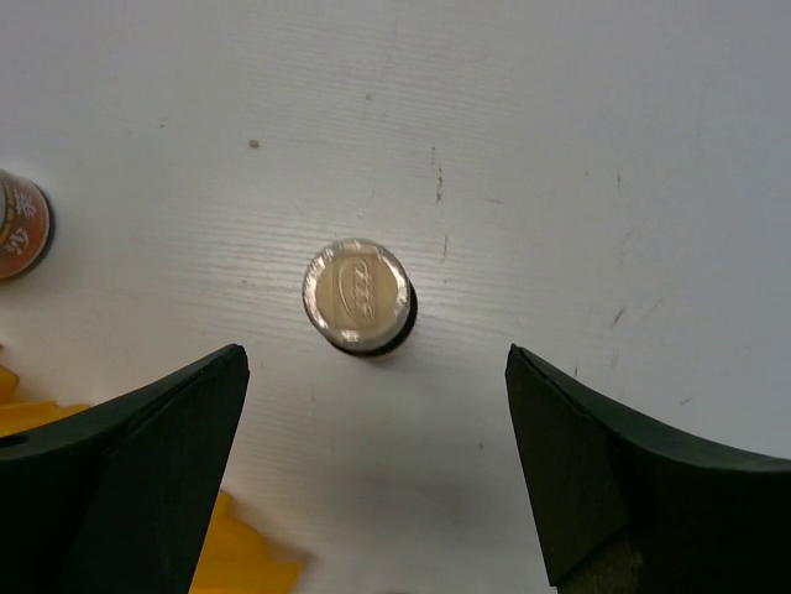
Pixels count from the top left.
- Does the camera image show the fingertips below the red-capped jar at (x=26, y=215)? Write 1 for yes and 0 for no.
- 1.
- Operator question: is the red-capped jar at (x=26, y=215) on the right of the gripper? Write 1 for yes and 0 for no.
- 0
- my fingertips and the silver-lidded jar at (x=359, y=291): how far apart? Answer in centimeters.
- 3.2 centimeters from the fingertips.
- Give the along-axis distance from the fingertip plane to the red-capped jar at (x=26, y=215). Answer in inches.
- Around 4.5 inches to go.
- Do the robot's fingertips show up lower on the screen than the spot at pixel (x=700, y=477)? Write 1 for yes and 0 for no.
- 0.
